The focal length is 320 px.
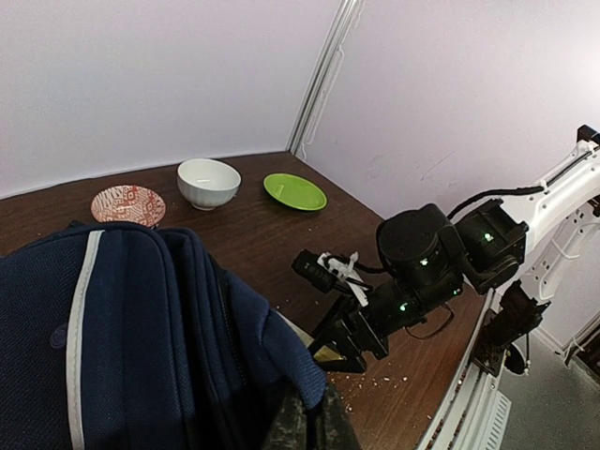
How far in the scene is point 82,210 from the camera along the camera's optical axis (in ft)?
1.479

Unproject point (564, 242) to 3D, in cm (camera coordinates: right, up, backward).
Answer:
(40.3, -1.3, -38.2)

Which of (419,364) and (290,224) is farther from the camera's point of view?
(290,224)

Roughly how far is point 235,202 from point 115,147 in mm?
287

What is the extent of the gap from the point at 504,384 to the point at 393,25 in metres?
0.887

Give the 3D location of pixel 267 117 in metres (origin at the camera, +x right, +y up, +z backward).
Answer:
(-0.113, 0.329, -0.847)

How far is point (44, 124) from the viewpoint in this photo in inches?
15.93

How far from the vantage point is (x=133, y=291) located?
12.9 cm

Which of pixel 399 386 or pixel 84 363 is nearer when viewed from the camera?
pixel 84 363

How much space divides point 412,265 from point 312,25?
0.766 m

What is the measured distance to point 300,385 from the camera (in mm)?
80

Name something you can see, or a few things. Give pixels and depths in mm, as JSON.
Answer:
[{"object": "navy fabric", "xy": [141, 328], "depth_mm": 115}]

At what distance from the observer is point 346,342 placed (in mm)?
311

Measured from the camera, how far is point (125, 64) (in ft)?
1.523

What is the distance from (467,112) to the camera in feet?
2.173

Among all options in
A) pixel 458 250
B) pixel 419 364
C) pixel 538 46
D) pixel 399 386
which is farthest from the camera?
pixel 538 46

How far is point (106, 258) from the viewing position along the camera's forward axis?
0.456 ft

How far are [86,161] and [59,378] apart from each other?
58.3 cm
